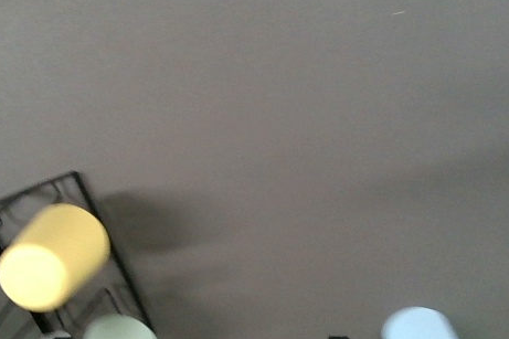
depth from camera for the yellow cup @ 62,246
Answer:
0.358 metres.
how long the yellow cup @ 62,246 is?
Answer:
0.104 metres.
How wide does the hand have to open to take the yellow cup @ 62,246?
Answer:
0.072 metres.
